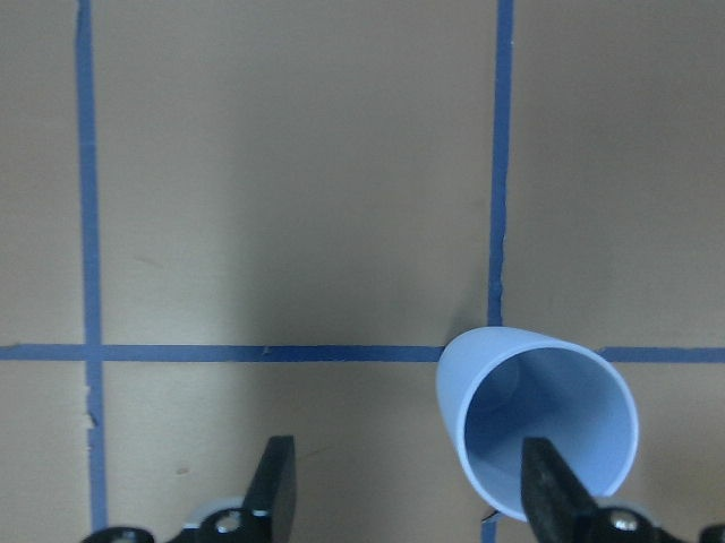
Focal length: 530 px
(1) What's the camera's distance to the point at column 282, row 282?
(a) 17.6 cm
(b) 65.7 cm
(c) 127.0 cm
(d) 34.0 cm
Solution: d
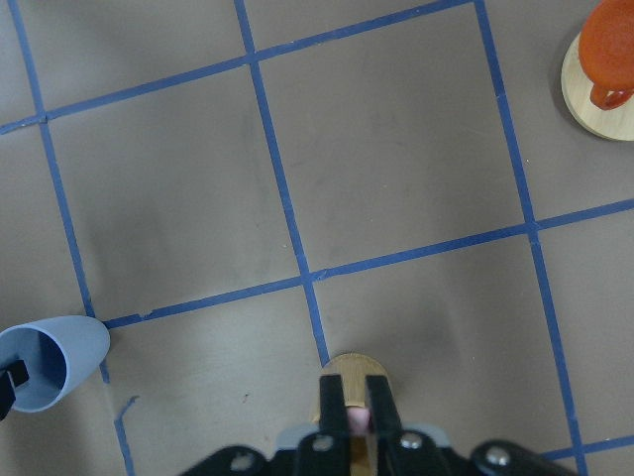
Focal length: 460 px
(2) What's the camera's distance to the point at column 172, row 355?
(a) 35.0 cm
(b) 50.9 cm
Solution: b
